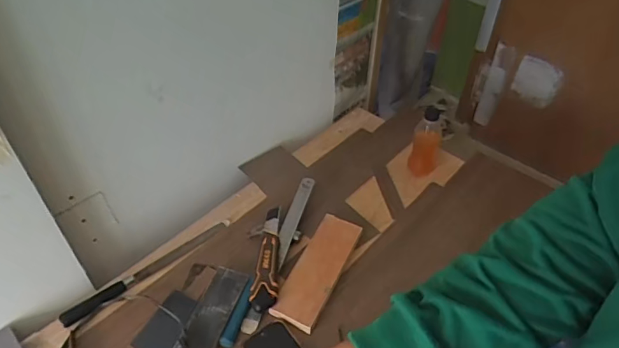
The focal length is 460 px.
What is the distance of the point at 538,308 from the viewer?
0.352 meters

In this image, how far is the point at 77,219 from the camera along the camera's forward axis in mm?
812

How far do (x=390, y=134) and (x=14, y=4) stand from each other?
0.786 metres

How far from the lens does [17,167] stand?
612 millimetres

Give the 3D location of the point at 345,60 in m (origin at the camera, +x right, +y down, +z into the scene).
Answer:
(0.088, -0.279, 1.120)

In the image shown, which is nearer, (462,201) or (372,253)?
(372,253)

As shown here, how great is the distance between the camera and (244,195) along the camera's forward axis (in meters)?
0.937

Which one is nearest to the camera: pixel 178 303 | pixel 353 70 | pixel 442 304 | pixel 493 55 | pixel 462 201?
pixel 442 304

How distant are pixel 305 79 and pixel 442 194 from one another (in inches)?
15.29

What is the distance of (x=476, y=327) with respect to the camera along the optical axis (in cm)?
34.6

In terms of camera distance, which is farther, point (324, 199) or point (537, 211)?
point (324, 199)

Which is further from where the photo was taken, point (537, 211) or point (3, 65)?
point (3, 65)

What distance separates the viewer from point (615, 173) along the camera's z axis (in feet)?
1.123

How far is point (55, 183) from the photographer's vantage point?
0.745 metres

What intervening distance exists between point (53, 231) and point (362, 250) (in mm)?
522

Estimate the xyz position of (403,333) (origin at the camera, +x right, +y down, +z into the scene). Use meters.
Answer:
(0.071, 0.121, 0.346)

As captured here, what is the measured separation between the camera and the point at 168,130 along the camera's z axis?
91.0cm

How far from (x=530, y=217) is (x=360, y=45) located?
0.805 meters

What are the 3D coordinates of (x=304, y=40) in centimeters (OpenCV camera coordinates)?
(-0.9, -25.8, 88.0)

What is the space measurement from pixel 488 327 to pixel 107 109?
0.677 m

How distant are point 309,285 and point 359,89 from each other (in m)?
0.613

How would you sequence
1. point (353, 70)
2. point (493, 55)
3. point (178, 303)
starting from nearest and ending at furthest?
point (178, 303), point (353, 70), point (493, 55)

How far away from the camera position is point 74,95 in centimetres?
70.5
